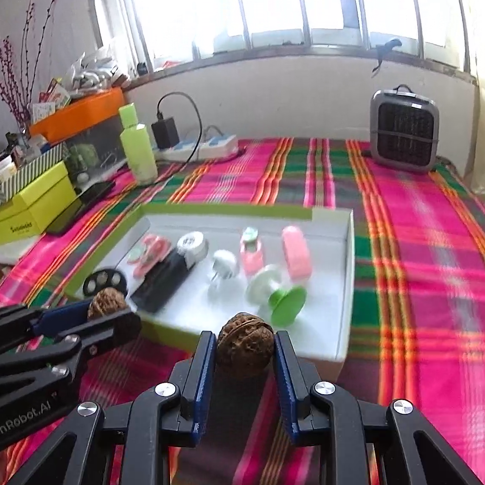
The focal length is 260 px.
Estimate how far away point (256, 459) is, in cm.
12.4
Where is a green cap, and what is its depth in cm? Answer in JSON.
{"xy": [286, 306], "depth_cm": 17.4}
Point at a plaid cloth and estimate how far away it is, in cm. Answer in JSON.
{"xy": [451, 332], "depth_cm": 15.1}
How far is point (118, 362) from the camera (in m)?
0.186
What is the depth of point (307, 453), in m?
0.122
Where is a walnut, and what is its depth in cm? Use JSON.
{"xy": [246, 338], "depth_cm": 10.9}
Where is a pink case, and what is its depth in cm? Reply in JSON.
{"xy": [298, 259], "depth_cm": 20.4}
